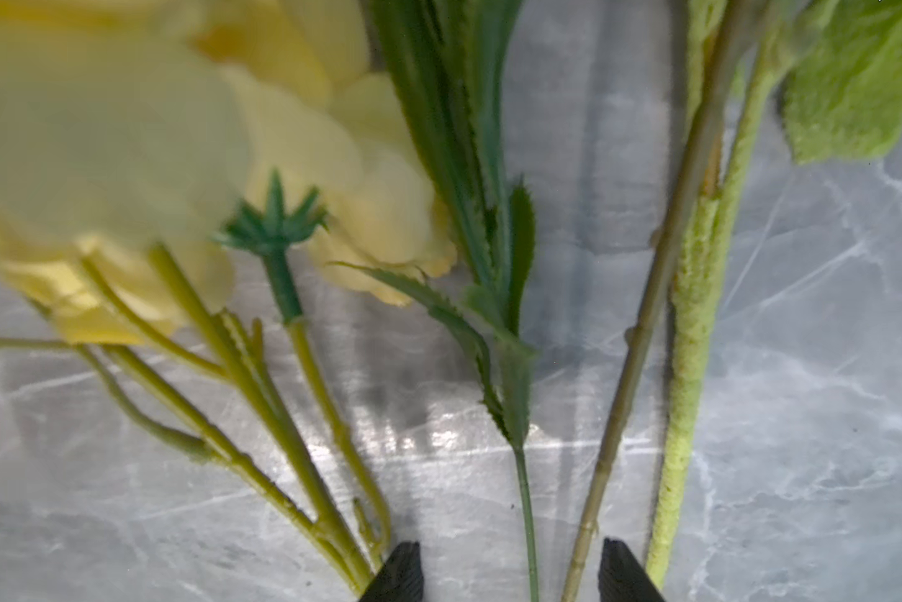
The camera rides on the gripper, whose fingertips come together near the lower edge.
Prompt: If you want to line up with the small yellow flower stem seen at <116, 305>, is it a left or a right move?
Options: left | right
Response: left

